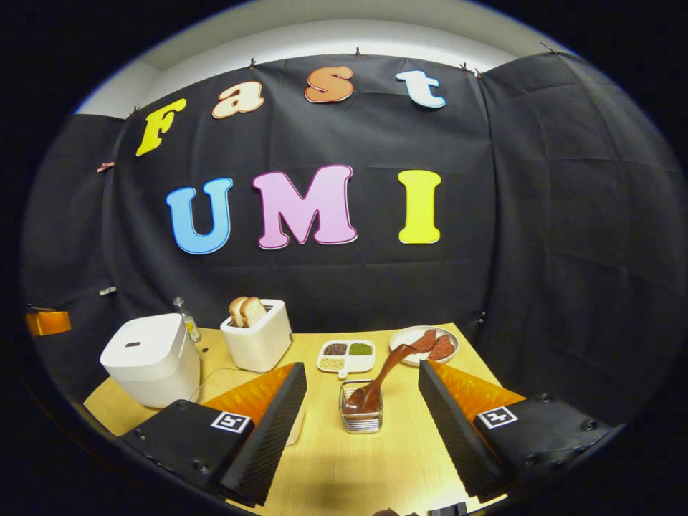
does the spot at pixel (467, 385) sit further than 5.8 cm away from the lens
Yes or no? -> Yes.
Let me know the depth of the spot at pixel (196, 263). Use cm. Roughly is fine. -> In this image, the depth of the spot at pixel (196, 263) is roughly 78 cm.
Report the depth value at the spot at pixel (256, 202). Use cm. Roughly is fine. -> The camera depth at the spot at pixel (256, 202) is 78 cm.
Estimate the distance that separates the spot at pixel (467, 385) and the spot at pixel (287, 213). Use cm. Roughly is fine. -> As the crow flies, the spot at pixel (467, 385) to the spot at pixel (287, 213) is 79 cm.
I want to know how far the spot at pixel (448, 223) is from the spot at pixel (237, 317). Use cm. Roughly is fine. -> The distance of the spot at pixel (448, 223) from the spot at pixel (237, 317) is about 81 cm.
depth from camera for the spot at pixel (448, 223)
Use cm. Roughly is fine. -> Measured from the camera, the spot at pixel (448, 223) is 81 cm away.
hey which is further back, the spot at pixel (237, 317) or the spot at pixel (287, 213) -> Comparing the spot at pixel (237, 317) with the spot at pixel (287, 213), the object at greater depth is the spot at pixel (287, 213).
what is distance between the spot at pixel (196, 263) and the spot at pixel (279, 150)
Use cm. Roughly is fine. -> Going straight from the spot at pixel (196, 263) to the spot at pixel (279, 150) covers 58 cm.
